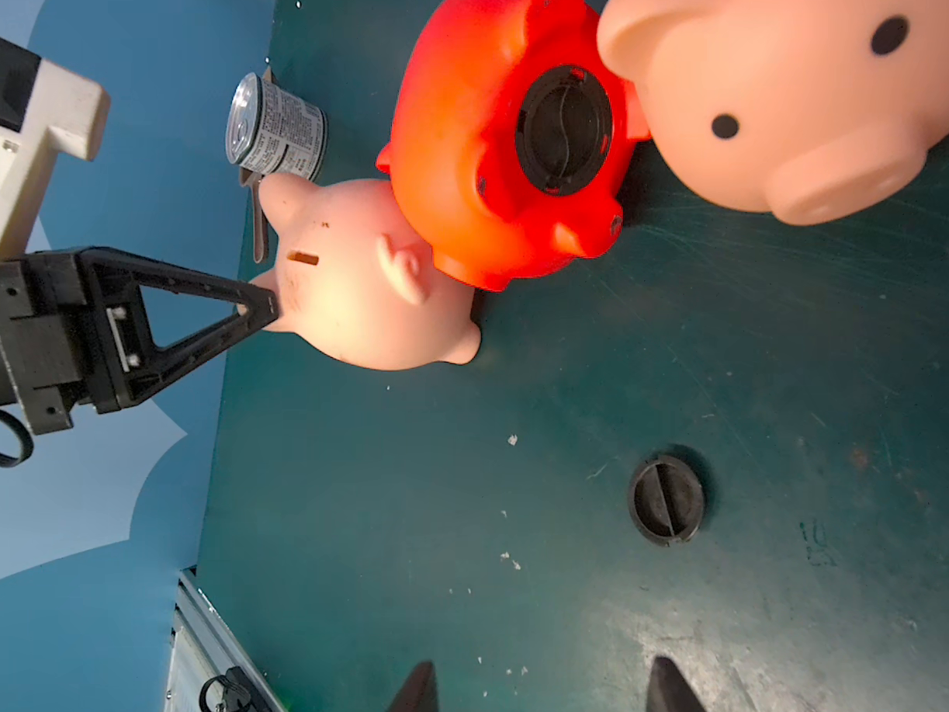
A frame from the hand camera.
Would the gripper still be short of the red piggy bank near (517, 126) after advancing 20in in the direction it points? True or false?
False.
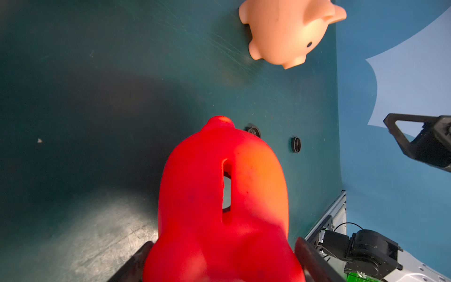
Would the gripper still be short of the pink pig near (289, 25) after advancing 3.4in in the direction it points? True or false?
True.
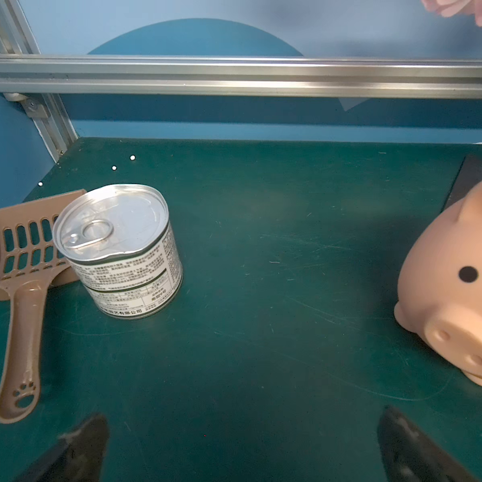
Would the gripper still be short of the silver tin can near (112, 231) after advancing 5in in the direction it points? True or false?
False.
